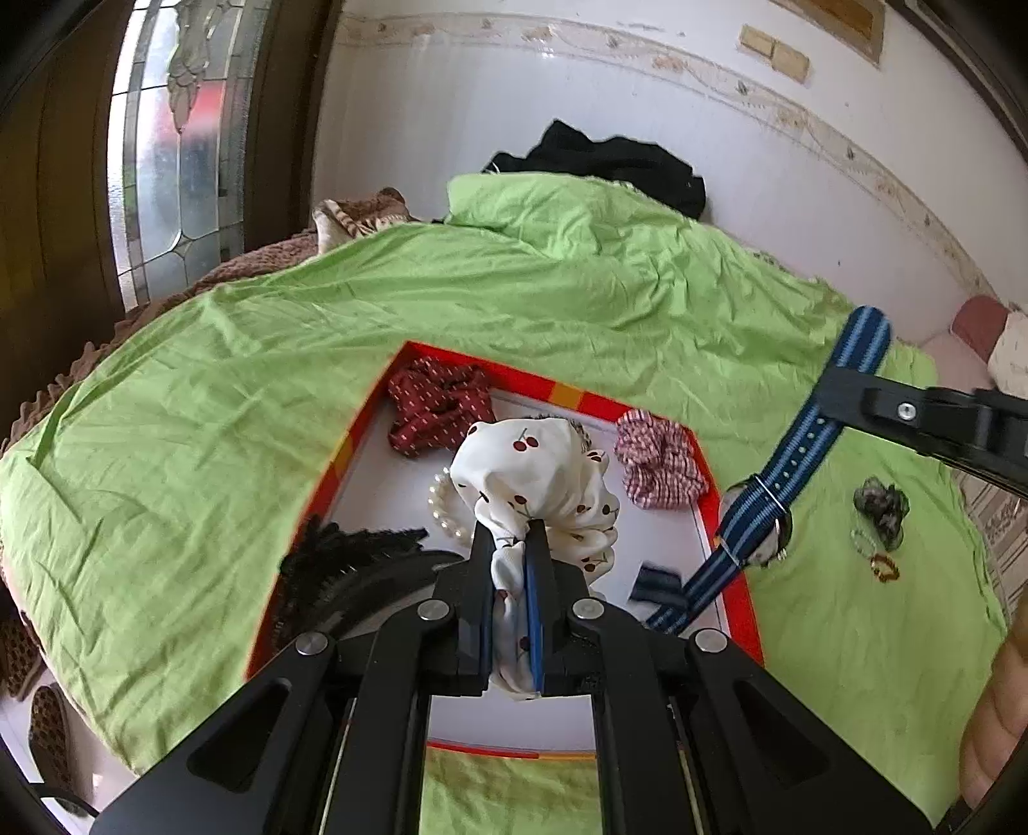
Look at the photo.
Q1. Can I get the width of the dark-red scrunchie @ (441, 398)?
A1. 6 cm

Q2. Which has the larger depth value, the strap @ (794, 453) or the red-rimmed white tray?
A2. The red-rimmed white tray

Q3. Which object, the white scrunchie @ (515, 471) or the dark-red scrunchie @ (441, 398), has more distance to the camera?
A3. The dark-red scrunchie

Q4. From where this photo was taken, how far away is the lime-green bedsheet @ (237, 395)?
A4. 24 cm

